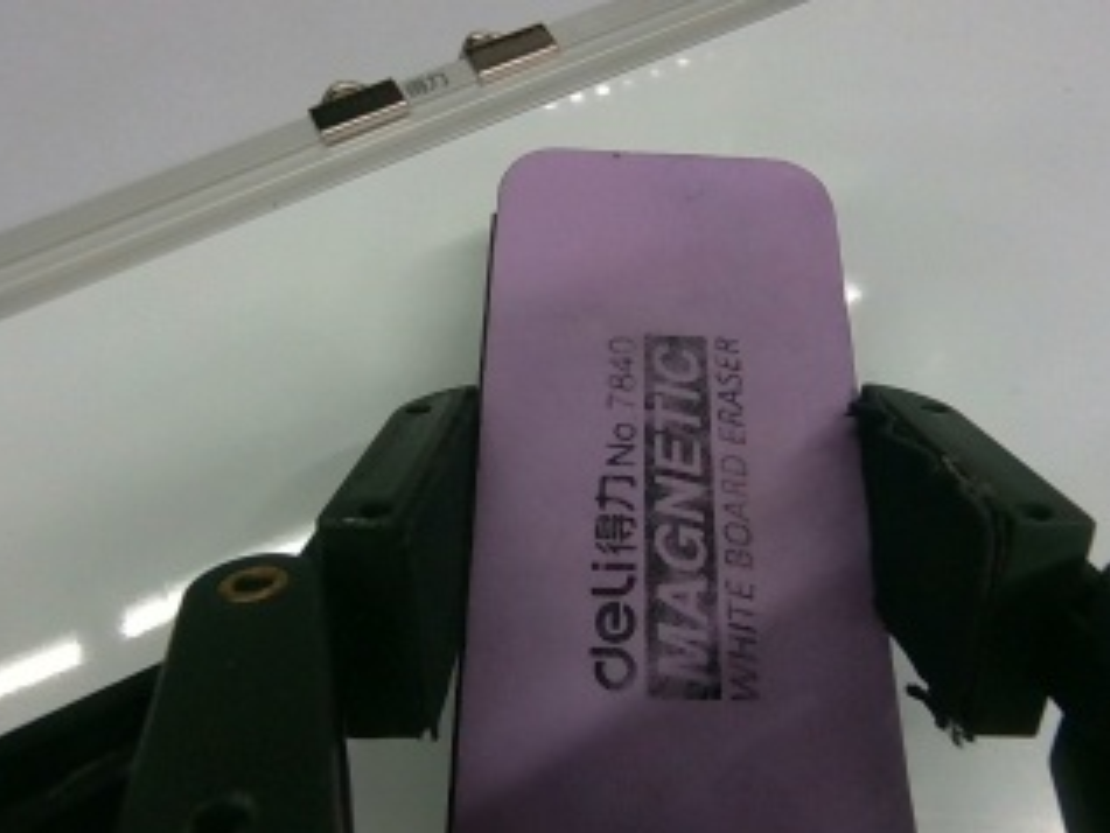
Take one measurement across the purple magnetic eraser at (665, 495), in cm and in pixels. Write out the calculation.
True span: about 4.3 cm
Edges: (477, 495), (863, 495)
Span in pixels = 863 - 477 = 386 px
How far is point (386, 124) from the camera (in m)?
0.149
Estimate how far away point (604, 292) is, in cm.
9.3
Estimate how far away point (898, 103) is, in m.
0.156
